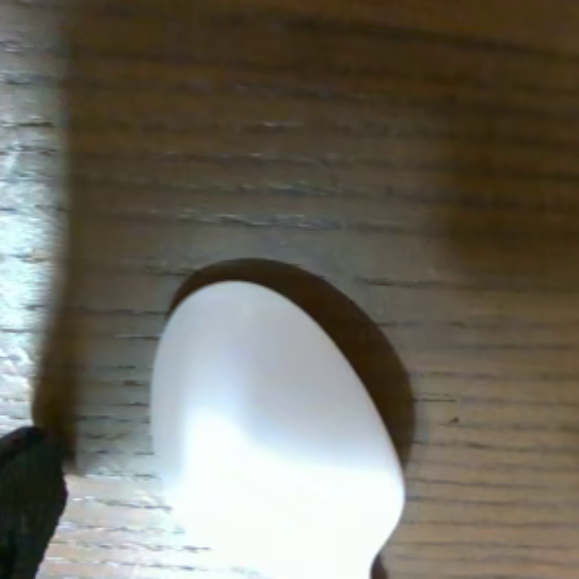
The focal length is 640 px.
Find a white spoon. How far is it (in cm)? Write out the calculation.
Position in the image: (276, 453)
Edges: (154, 445), (390, 445)
Size in pixels = 390 - 154 = 236 px
Actual size: about 3.4 cm
Depth = focal length * actual size / size in pixels = 640 * 3.4 / 236 = 9.2 cm
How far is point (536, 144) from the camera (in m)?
0.075
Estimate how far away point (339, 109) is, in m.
0.073
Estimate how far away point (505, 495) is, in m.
0.101
